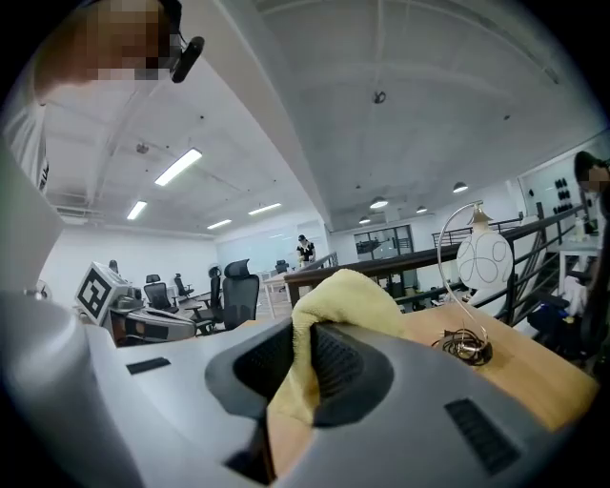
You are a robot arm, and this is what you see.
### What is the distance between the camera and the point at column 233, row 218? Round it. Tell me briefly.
About 5.8m.

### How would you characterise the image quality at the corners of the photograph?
The corners are darkened by the circular edge of a wide-angle lens.

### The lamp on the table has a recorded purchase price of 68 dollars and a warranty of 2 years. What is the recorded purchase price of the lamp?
The recorded purchase price of the lamp is 68 dollars.

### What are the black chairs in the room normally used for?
Sitting at a desk.

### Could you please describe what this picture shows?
A grey gripper holds a yellow cloth above a wooden table with a decorative lamp on it, in a bright office-like room with black chairs and several people.

